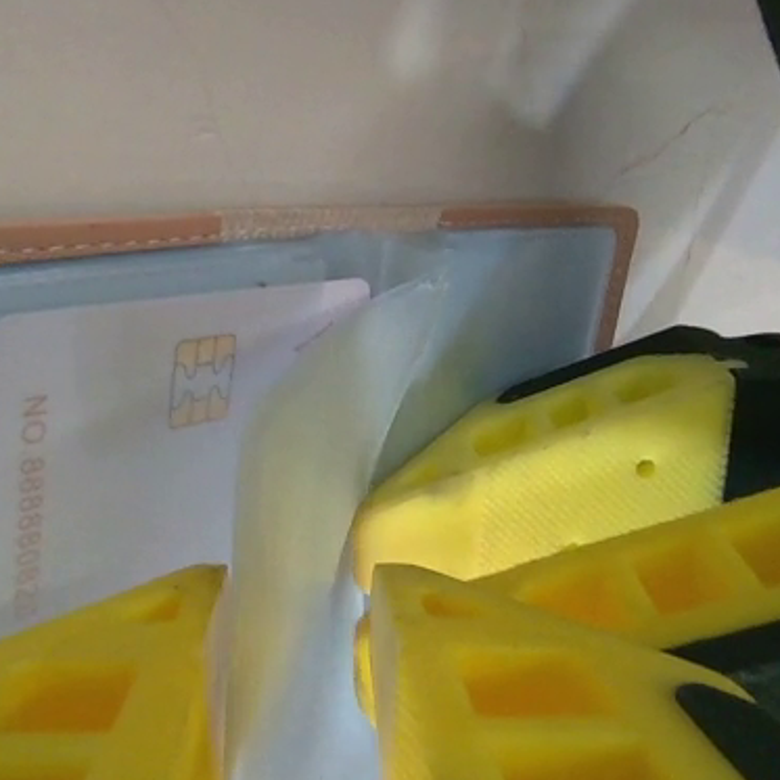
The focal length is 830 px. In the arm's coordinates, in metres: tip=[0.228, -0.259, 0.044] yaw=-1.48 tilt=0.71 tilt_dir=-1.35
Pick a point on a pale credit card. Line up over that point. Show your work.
Pale credit card: pixel (116, 406)
Spot straight below the gripper: (174, 503)
Gap right in the image ≈ -0.006 m
Gap up in the image ≈ 0.018 m
Image right, in the arm's axes = (cos(yaw), sin(yaw)) = (cos(-1.48), sin(-1.48)) = (0.091, -0.996)
Image up, in the arm's axes = (-sin(yaw), cos(yaw)) = (0.996, 0.091)
Move = gap right × image right + gap up × image up = -0.006 × (0.091, -0.996) + 0.018 × (0.996, 0.091) = (0.017, 0.008) m
Target = tip + move = (0.228, -0.259) + (0.017, 0.008) = (0.245, -0.251) m
Distance to move = √(0.017² + 0.008²) = 0.019 m
Already lined up (within 0.02 m)? 0.019 < 0.02, so yes
